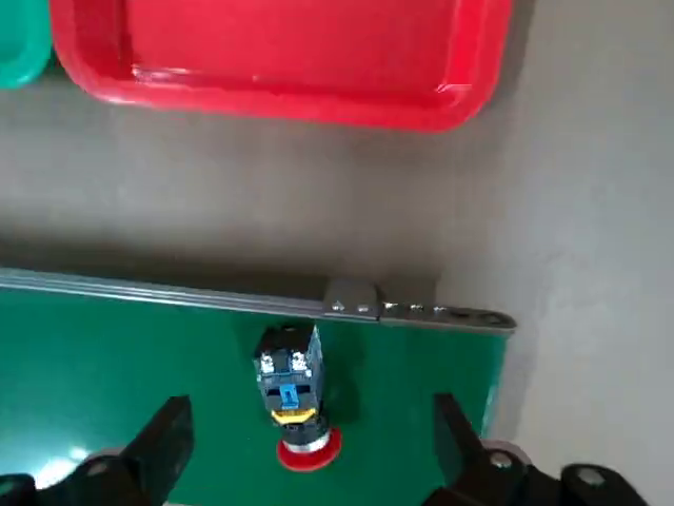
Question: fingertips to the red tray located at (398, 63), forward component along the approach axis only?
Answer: About 12.4 cm, forward only.

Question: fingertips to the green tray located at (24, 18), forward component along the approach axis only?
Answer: About 13.1 cm, forward only.

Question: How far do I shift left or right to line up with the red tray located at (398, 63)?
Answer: My estimate is 4.7 cm right.

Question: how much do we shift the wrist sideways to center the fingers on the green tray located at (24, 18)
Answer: Estimate: 19.6 cm left.

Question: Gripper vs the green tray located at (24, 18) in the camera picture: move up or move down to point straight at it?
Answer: Move the hand up.

